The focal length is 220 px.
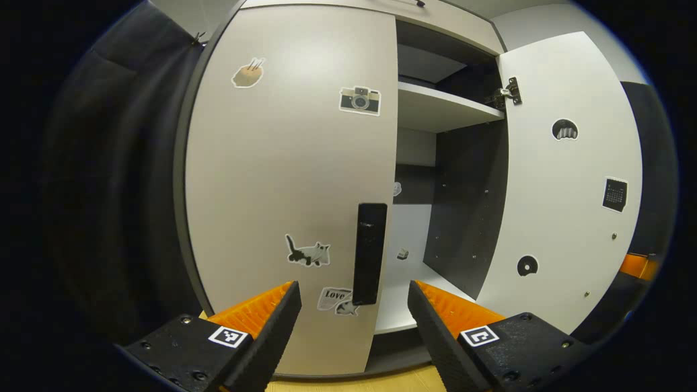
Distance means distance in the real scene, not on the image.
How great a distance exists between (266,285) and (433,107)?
1.335 feet

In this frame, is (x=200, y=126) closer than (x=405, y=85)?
Yes

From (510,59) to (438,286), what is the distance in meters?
0.586

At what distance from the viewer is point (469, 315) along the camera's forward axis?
8.3cm

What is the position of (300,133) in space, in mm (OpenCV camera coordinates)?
(-52, -76, 219)

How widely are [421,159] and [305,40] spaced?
42.4cm

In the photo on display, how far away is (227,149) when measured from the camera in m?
0.204

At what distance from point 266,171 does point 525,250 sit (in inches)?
15.59

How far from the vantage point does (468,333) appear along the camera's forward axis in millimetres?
62

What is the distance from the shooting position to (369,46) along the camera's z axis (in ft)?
0.709

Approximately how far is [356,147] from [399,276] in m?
0.429

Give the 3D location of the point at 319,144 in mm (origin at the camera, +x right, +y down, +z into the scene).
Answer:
(-32, -63, 226)

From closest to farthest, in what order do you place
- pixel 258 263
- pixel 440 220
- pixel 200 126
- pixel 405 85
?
pixel 200 126, pixel 258 263, pixel 405 85, pixel 440 220

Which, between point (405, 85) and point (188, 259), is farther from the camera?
point (405, 85)

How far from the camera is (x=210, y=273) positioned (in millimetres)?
219

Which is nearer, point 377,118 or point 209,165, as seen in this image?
point 209,165

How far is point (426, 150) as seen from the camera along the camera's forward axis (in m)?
0.525

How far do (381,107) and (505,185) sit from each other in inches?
10.59

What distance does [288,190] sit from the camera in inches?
8.91

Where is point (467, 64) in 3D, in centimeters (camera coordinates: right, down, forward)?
(26.9, -34.0, 34.8)

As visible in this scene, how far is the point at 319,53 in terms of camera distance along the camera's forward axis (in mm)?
206

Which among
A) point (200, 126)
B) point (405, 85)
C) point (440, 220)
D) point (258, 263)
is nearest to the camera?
point (200, 126)

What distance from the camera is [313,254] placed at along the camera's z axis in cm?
24.4
